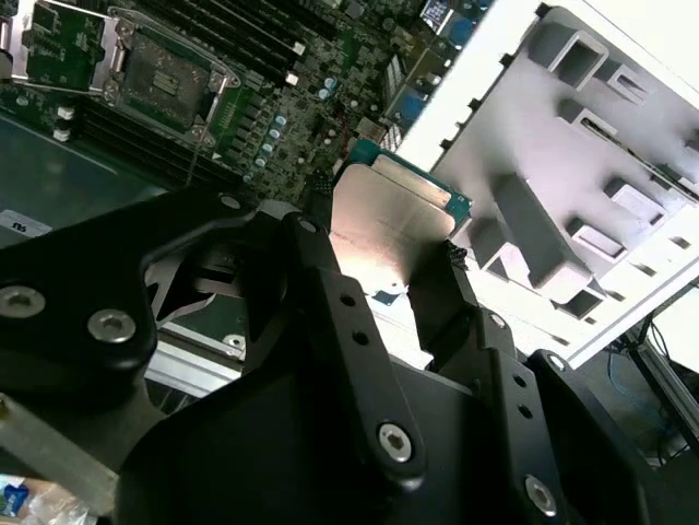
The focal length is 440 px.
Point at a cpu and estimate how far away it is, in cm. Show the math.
Position in the image: (395, 223)
Edges: (332, 194), (429, 253)
Size in the image = √((429 − 332)² + (253 − 194)²) = 114 px
True size ≈ 4.0 cm
Distance from the camera = focal length × true size ÷ size in the image = 440 × 4.0 ÷ 114 = 15.4 cm
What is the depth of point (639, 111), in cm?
34.8
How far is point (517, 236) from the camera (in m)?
0.34
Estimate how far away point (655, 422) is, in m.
1.85
